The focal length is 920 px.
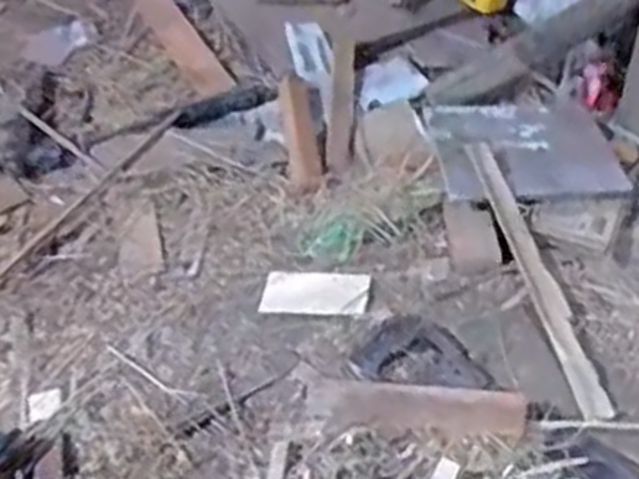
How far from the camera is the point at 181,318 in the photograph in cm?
107.0

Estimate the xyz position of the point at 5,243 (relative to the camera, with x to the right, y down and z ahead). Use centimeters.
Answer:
(-37.6, 0.2, 115.9)

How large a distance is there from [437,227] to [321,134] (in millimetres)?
236

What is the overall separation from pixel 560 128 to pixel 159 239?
1.798 ft

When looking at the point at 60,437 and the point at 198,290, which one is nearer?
the point at 60,437

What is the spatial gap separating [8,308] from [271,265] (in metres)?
0.297

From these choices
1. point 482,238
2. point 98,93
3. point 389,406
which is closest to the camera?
point 389,406

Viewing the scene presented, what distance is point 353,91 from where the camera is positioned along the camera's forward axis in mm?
1266

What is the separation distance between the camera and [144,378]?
101.7cm

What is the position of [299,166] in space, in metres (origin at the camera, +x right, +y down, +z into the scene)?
(-0.025, -0.098, 1.219)

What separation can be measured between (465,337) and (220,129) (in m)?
0.486

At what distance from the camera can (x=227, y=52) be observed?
4.914 feet

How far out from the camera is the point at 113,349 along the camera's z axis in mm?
1047

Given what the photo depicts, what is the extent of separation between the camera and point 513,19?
4.653 feet

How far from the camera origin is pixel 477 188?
3.677ft

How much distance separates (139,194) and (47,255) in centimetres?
13.8

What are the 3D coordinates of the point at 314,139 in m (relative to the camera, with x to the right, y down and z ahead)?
(-0.006, -0.137, 1.252)

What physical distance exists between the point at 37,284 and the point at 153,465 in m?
0.287

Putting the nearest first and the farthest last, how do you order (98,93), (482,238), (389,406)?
(389,406), (482,238), (98,93)

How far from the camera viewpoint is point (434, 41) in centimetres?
143.7

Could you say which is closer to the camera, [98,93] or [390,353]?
[390,353]

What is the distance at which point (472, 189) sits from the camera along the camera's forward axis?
3.677 feet
